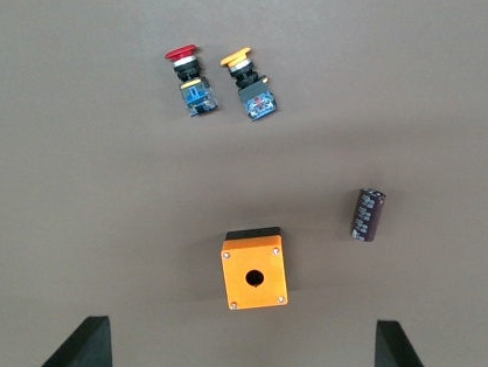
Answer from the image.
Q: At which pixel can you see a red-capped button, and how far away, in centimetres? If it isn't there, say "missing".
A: x=187, y=77, 52.1cm
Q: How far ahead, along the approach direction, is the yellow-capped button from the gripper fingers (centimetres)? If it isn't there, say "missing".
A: 37.7
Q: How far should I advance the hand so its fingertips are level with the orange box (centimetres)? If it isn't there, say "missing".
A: 37.6
